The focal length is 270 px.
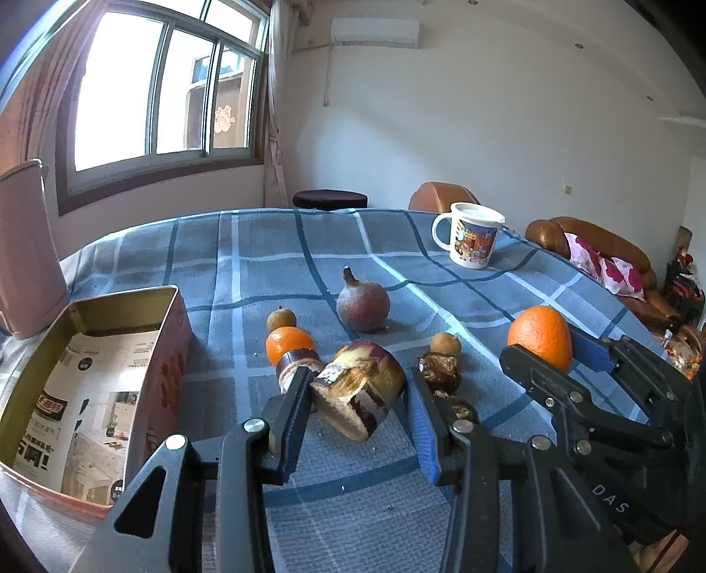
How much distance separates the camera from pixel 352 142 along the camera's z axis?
218.0 centimetres

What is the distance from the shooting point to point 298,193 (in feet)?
6.98

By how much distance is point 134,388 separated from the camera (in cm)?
15.1

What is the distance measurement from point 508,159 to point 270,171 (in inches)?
86.72

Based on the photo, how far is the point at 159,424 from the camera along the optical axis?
0.12 m

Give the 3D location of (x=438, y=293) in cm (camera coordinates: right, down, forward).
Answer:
(10.6, -1.4, 33.4)

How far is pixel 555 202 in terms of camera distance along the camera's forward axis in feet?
6.74

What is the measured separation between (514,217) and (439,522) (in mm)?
2796

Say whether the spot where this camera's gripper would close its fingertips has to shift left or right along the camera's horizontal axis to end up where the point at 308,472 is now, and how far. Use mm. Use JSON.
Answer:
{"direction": "left", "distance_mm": 26}

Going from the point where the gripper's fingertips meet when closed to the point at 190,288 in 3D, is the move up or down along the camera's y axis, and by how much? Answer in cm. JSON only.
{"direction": "up", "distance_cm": 5.4}

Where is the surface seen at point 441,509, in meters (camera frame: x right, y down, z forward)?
(0.047, 0.113, 0.112)

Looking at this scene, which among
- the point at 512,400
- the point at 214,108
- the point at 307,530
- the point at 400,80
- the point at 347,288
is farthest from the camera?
the point at 400,80

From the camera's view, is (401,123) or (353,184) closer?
(401,123)

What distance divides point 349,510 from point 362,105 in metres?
2.67

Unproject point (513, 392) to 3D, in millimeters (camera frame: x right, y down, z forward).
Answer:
(128, 71, 185)

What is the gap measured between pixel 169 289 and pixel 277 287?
12.8 centimetres

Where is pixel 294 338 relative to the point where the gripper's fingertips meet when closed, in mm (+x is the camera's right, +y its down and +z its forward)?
(-43, -10, 61)

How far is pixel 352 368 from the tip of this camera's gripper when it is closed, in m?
0.03

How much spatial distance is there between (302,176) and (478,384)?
8.639ft

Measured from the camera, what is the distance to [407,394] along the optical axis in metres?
0.11

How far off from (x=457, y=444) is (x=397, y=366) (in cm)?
4.3

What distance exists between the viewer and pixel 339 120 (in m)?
2.08

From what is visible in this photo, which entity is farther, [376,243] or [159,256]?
[376,243]

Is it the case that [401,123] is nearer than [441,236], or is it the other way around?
[441,236]

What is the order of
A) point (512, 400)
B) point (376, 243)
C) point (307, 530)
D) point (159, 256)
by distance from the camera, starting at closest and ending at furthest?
1. point (307, 530)
2. point (512, 400)
3. point (159, 256)
4. point (376, 243)

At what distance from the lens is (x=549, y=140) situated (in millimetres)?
1758

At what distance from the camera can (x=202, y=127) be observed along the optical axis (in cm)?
131.2
